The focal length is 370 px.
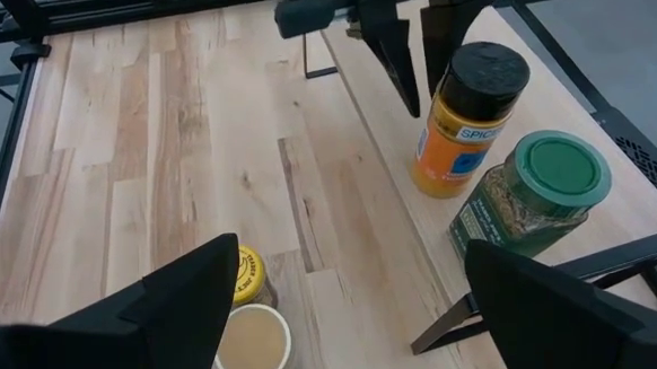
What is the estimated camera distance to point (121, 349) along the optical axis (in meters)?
0.052

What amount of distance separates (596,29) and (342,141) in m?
1.909

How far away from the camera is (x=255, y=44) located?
615 mm

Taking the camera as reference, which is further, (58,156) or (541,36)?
(541,36)

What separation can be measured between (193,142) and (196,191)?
81mm

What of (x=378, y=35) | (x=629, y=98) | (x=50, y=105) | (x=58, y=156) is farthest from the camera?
(x=629, y=98)

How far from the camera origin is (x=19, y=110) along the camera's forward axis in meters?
0.543

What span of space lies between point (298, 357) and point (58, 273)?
0.962 ft

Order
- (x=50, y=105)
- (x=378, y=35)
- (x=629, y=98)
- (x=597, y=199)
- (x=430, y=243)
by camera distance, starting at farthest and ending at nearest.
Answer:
(x=629, y=98) > (x=50, y=105) > (x=430, y=243) > (x=378, y=35) > (x=597, y=199)

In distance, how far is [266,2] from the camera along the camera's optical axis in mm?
675

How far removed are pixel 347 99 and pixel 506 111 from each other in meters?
0.353

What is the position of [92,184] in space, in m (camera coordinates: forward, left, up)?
(0.472, 0.312, 0.000)

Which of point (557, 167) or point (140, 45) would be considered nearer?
point (557, 167)

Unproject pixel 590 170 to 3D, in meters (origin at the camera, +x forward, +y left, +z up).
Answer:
(0.177, -0.126, 0.006)

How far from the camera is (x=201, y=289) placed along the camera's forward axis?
3.09 inches

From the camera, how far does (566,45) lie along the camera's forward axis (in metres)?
1.711

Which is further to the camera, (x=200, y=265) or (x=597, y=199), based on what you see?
(x=597, y=199)

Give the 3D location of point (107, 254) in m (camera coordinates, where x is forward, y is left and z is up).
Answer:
(0.421, 0.260, -0.082)

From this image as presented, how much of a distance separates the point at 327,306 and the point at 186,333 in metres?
0.333

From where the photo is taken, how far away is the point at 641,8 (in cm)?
185.0

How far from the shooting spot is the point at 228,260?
3.72 inches

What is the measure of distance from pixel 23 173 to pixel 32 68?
0.221 meters

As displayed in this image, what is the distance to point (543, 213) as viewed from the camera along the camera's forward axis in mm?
180
